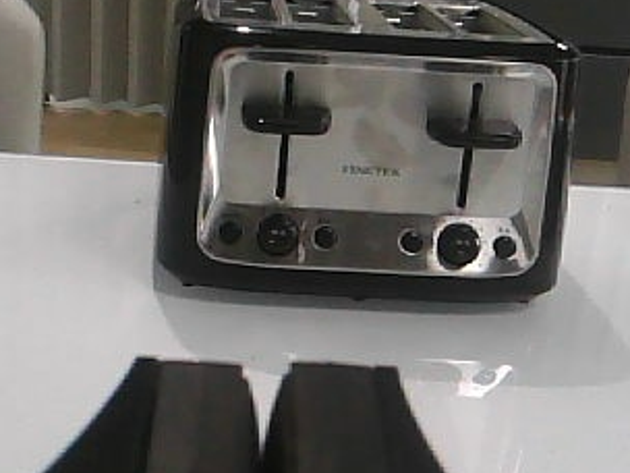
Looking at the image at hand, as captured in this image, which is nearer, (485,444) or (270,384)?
(485,444)

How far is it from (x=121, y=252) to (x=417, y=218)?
21.4cm

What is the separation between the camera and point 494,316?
66.2 cm

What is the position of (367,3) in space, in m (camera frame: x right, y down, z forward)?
(0.039, -0.171, 0.745)

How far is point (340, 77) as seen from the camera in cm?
60.7

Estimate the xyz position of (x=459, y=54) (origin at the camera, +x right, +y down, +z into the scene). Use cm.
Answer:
(8.6, -10.9, 61.2)

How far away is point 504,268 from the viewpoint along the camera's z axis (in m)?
0.654

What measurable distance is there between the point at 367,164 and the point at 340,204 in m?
0.031

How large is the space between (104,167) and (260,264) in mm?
314

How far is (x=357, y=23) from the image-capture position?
2.143 feet

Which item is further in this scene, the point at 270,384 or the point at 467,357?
the point at 467,357

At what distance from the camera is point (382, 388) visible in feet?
0.360

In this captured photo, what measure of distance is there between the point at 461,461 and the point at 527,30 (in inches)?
12.30

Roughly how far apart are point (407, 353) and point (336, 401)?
49.9 centimetres

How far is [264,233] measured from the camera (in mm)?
636

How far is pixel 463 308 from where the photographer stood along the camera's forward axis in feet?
2.202

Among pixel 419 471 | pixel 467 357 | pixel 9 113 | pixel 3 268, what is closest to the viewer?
pixel 419 471

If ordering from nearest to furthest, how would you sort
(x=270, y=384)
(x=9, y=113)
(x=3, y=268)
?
1. (x=270, y=384)
2. (x=3, y=268)
3. (x=9, y=113)

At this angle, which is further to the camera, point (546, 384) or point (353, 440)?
point (546, 384)

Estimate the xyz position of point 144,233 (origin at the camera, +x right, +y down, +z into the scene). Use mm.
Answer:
(-127, -2, 747)

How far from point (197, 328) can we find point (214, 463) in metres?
0.517

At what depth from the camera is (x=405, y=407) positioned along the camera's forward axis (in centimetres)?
10.7

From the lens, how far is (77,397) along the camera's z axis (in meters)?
0.518
